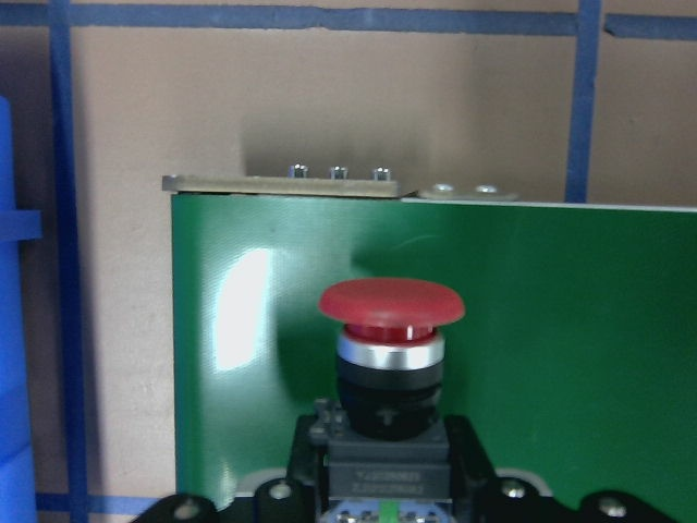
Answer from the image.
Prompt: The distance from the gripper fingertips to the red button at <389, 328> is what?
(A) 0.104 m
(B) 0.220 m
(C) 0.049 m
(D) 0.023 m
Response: (C)

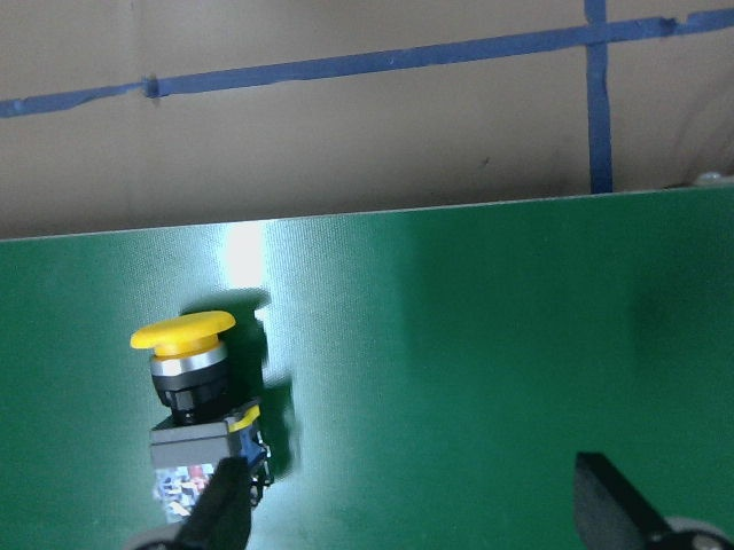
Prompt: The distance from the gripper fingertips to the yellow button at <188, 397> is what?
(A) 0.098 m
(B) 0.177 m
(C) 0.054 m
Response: (A)

